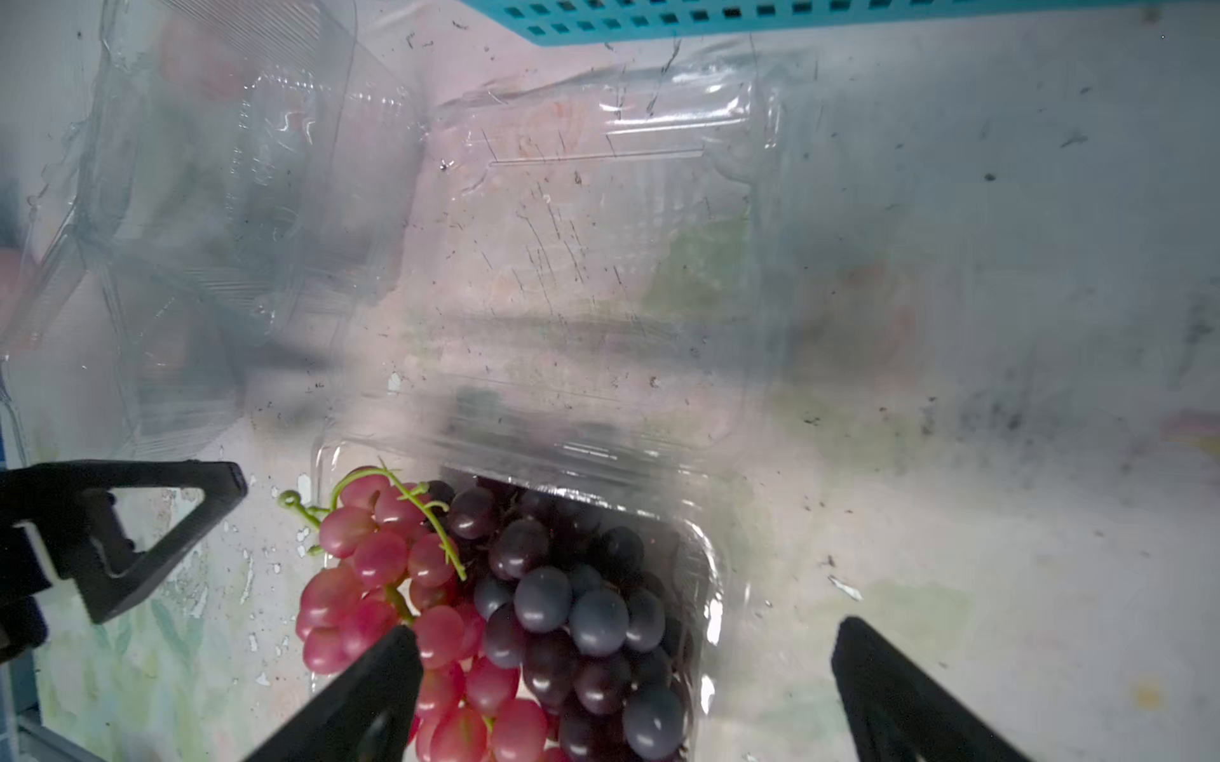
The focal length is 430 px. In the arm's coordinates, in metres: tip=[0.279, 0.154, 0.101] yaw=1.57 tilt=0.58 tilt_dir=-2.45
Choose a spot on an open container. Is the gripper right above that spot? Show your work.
Open container: pixel (707, 573)
Where the gripper would land: (697, 518)
Error right in the image ≈ 0.004 m
Error up in the image ≈ -0.021 m
Image right, in the arm's axes = (cos(yaw), sin(yaw)) = (cos(1.57), sin(1.57)) = (0.001, 1.000)
Image up, in the arm's axes = (-sin(yaw), cos(yaw)) = (-1.000, 0.001)
Move = error right × image right + error up × image up = 0.004 × (0.001, 1.000) + (-0.021) × (-1.000, 0.001) = (0.021, 0.004) m
Target = tip + move = (0.279, 0.154) + (0.021, 0.004) = (0.300, 0.158) m
Distance to move = √(0.021² + 0.004²) = 0.021 m
Lined up (within 0.02 m)? 0.021 ≥ 0.02, so no
